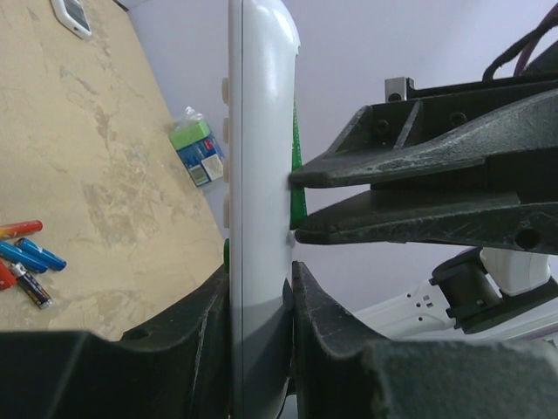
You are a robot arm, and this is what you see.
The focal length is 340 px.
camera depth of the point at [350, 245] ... 0.791 meters
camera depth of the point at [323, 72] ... 0.763 meters
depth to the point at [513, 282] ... 0.401 meters
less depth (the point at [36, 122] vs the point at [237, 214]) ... The point at [237, 214]
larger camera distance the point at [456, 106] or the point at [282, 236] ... The point at [456, 106]
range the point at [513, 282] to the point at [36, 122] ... 0.563 meters
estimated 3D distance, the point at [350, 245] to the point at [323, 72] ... 0.399 meters
